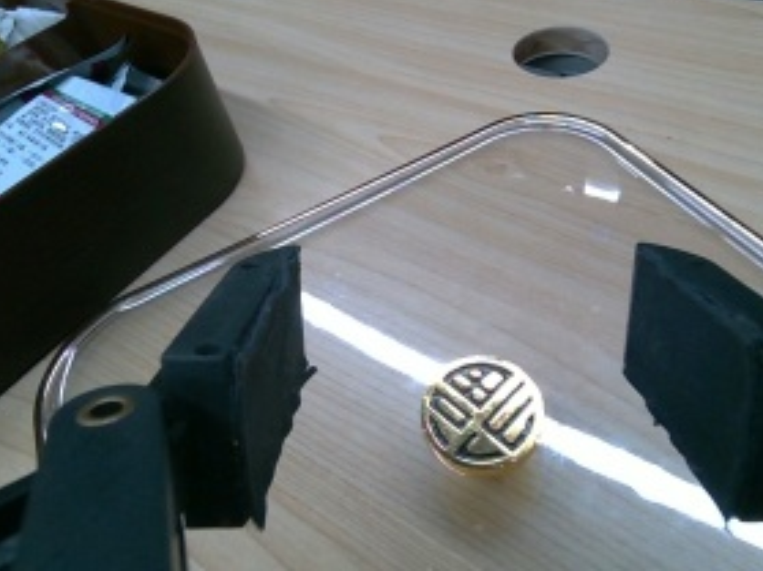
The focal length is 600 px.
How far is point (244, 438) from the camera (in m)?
0.070
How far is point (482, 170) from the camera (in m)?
0.265
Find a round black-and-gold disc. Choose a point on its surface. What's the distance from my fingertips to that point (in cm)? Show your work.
Where the fingertips would meet: at (461, 288), depth ≈ 11.2 cm
Round black-and-gold disc: at (482, 413), depth ≈ 15.9 cm
Forward = object depth - fingertip depth = 15.9 - 11.2 = 4.7 cm
Right of the fingertips ≈ 1.0 cm
Down from the fingertips ≈ 3.7 cm
Distance = √(forward² + right² + down²) = √(4.7² + 1.0² + 3.7²) = 6.1 cm
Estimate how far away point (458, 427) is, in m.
0.157
